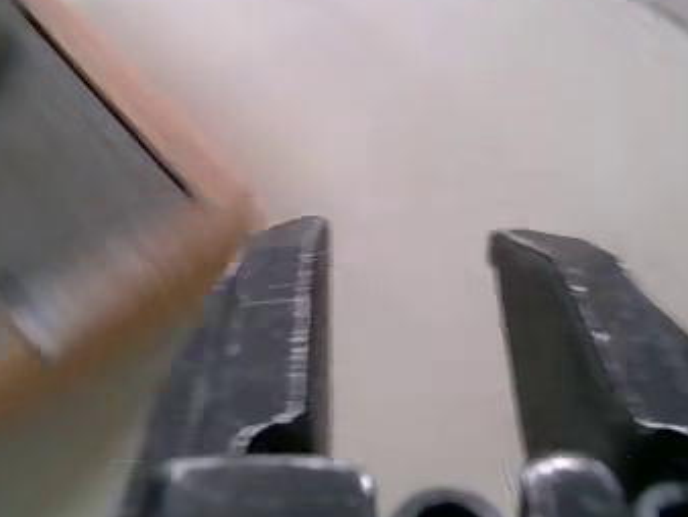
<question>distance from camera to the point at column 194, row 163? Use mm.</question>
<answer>Roughly 175 millimeters.</answer>
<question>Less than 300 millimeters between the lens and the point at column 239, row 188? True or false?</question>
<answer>True.</answer>
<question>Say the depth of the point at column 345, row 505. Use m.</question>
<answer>Its depth is about 0.055 meters.</answer>
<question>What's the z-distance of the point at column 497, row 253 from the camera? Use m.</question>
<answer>Around 0.098 meters.</answer>
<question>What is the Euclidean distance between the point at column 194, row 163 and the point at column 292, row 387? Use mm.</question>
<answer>Close to 118 millimeters.</answer>
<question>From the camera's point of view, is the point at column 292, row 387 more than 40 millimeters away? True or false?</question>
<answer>True.</answer>
